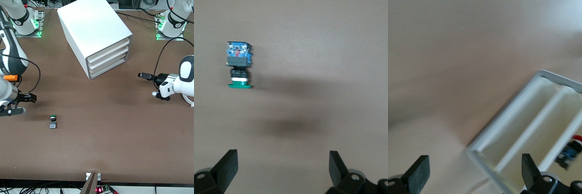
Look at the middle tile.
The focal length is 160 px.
- how far to the button seen at (x=239, y=64) from the fingertips
No need to be exact.
- 17cm
